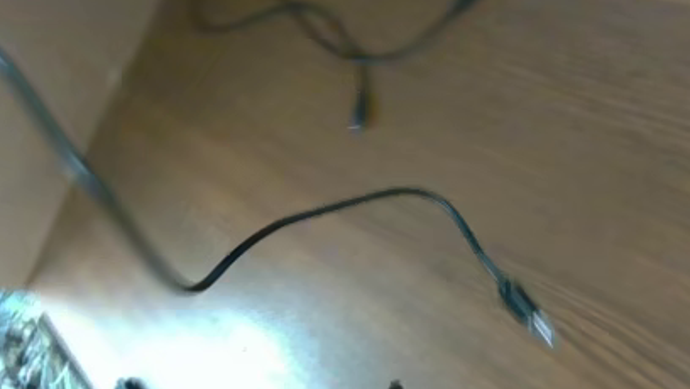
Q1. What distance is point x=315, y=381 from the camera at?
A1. It's roughly 0.52 meters from the lens.

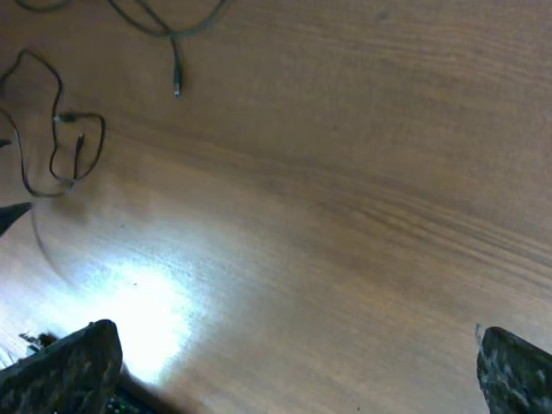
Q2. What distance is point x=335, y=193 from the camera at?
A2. It's roughly 0.40 meters from the lens.

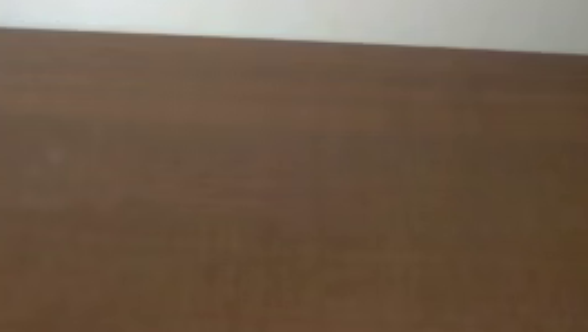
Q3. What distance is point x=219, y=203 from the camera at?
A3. It's roughly 0.42 meters from the lens.

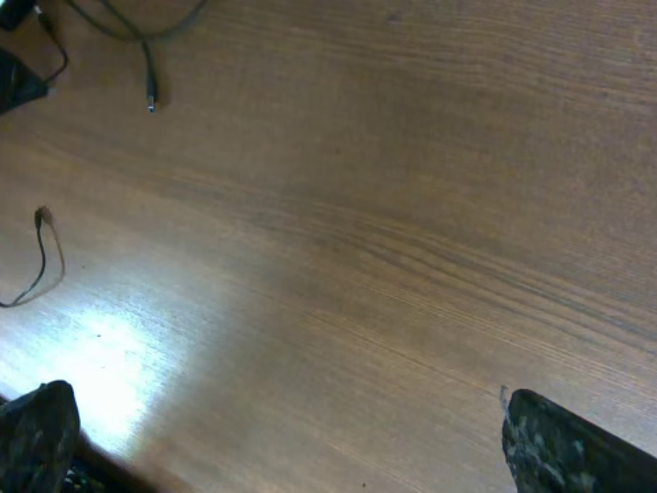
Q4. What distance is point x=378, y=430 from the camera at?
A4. It's roughly 0.39 meters from the lens.

